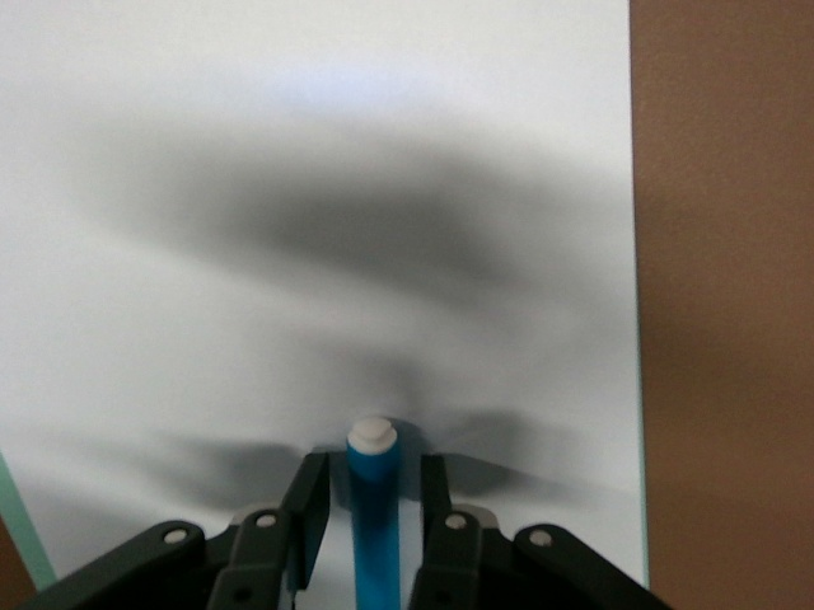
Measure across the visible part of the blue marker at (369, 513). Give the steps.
Physical span ≈ 1.5 cm
Opposite edges: (351, 513), (398, 513)
Span in pixels = 398 - 351 = 47 px
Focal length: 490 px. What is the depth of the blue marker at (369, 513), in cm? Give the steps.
Depth = focal length × physical span / span in pixels = 490 × 1.5 / 47 = 15.6 cm
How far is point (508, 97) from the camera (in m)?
0.130
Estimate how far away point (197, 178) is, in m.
0.137
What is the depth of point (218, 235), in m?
0.142
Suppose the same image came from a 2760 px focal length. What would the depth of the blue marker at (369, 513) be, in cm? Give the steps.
Depth = focal length × physical span / span in pixels = 2760 × 1.5 / 47 = 88.1 cm
